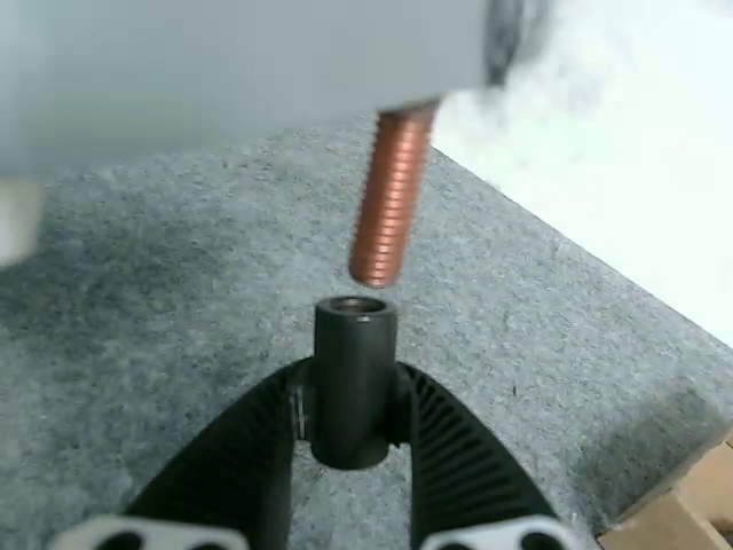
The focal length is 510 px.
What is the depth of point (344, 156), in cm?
42.7
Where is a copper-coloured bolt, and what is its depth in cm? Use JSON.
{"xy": [380, 203], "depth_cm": 7.5}
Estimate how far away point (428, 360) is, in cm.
28.6
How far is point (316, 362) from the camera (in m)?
0.111
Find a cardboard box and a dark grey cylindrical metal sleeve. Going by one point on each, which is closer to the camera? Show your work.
Cardboard box: pixel (683, 515), depth ≈ 20.3 cm
Dark grey cylindrical metal sleeve: pixel (352, 367), depth ≈ 10.8 cm
Comparison: 10.8 < 20.3
Answer: dark grey cylindrical metal sleeve
